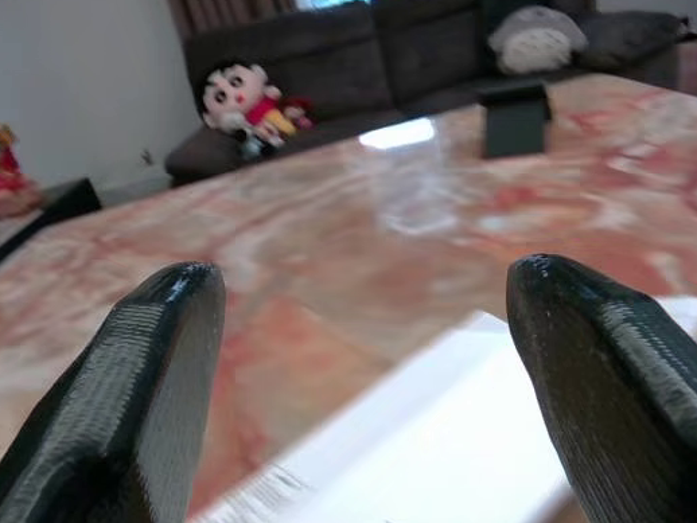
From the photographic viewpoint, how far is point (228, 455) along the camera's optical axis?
0.291 m

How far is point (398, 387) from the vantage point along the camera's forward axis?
0.932 feet

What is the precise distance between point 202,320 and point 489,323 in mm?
249

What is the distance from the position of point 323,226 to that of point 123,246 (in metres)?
0.273

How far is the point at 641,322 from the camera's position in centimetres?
7.2

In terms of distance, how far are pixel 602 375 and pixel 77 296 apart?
56.1 cm

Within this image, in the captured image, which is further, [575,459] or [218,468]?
[218,468]

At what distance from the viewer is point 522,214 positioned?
0.445 meters

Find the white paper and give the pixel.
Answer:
(458,453)

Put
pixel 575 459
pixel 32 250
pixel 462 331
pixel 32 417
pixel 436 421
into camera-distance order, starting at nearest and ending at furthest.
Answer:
pixel 32 417
pixel 575 459
pixel 436 421
pixel 462 331
pixel 32 250

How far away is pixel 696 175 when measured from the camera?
43.0 cm

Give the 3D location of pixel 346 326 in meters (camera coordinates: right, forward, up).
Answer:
(-0.002, 0.372, -0.044)

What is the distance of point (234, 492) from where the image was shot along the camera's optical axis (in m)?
0.266

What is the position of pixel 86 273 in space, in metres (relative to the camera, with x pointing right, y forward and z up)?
(-0.292, 0.592, -0.014)

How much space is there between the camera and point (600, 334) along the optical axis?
72 millimetres

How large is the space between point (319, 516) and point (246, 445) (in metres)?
0.087

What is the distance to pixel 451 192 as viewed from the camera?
520mm

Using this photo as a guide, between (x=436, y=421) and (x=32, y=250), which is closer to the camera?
(x=436, y=421)
